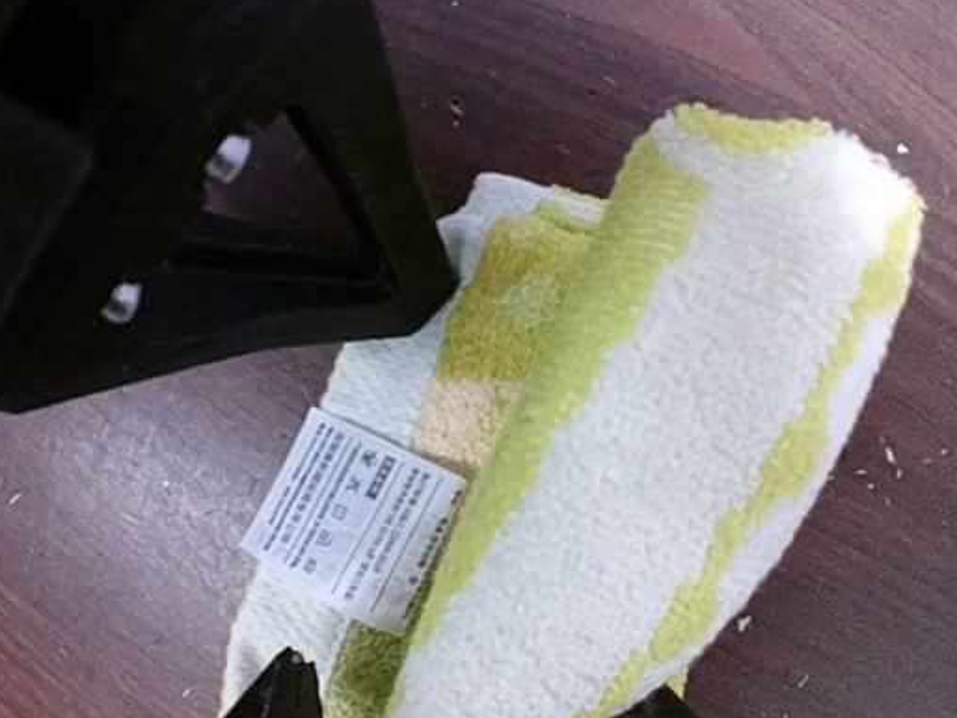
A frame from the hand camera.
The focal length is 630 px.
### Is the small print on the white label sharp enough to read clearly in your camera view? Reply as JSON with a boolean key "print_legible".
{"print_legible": false}

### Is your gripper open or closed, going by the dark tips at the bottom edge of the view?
The gripper looks open, with its two dark tips apart at the bottom edge.

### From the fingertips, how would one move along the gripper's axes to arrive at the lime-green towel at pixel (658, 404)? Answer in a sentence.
Seen from the gripper's frame, the fingertips reach the lime-green towel at pixel (658, 404) by moving 24 mm right, 51 mm up and 1 mm forward.

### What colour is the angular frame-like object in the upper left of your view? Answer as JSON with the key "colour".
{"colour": "black"}

